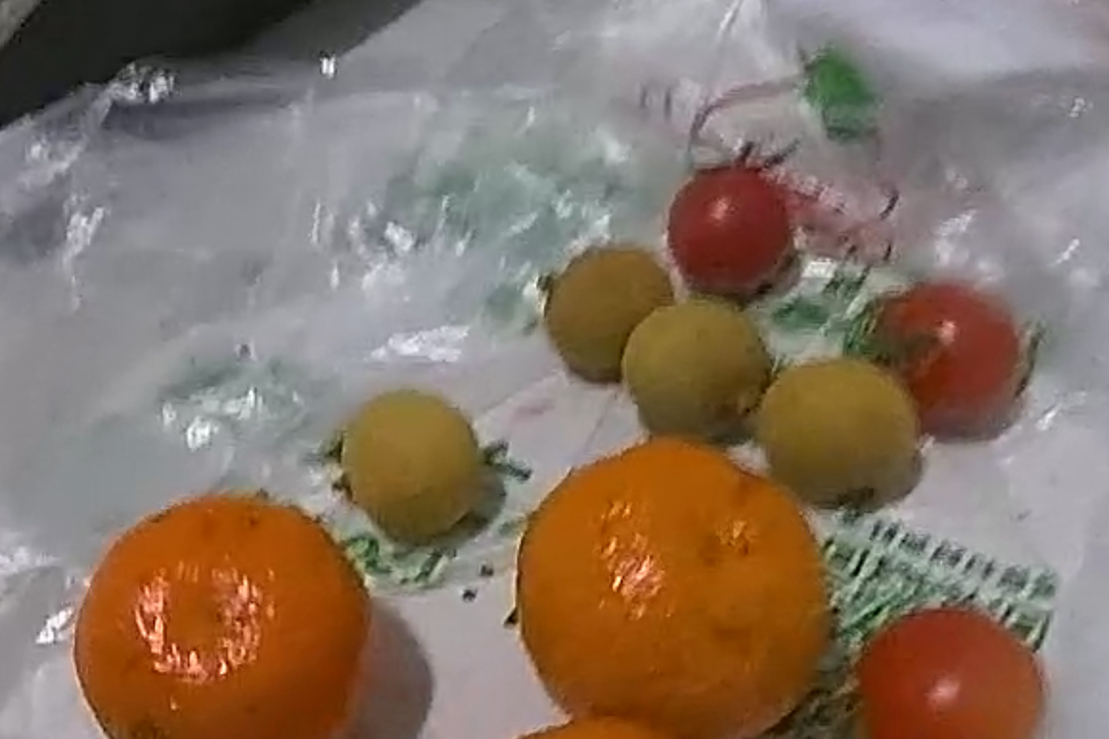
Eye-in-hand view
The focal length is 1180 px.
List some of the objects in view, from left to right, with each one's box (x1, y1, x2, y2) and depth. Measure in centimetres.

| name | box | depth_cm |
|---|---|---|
| small green fruit | [339, 389, 490, 544] | 20.0 |
| small green fruit | [544, 245, 676, 383] | 22.3 |
| small green fruit | [622, 299, 772, 442] | 20.8 |
| red cherry tomato | [667, 163, 795, 299] | 23.9 |
| small green fruit | [755, 358, 919, 505] | 19.5 |
| red cherry tomato | [866, 281, 1029, 437] | 20.4 |

